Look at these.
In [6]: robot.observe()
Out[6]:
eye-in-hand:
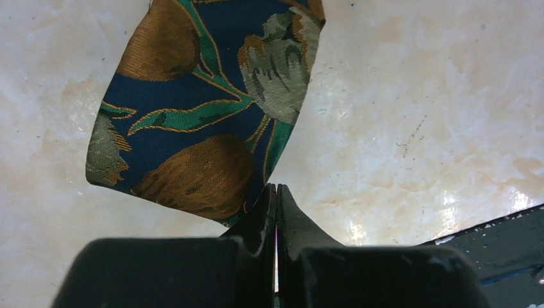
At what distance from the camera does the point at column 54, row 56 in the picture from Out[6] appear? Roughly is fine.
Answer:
14 cm
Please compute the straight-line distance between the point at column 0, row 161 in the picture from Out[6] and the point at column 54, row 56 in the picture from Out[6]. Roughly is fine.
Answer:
7 cm
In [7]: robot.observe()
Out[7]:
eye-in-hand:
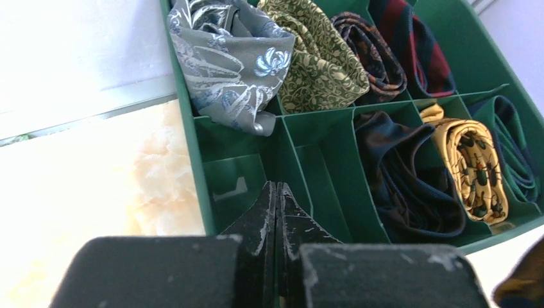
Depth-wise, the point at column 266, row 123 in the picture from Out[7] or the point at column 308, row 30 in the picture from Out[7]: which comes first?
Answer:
the point at column 266, row 123 in the picture from Out[7]
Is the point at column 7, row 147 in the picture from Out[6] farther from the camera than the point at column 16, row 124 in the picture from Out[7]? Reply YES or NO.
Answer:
NO
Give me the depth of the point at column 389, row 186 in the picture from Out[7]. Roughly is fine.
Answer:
20 cm
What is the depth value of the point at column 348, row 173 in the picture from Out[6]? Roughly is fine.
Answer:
19 cm
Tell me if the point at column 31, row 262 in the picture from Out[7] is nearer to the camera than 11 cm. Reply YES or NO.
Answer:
NO
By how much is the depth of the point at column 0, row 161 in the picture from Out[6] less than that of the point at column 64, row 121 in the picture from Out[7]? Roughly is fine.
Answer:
5 cm
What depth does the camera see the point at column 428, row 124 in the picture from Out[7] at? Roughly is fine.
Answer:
20 cm
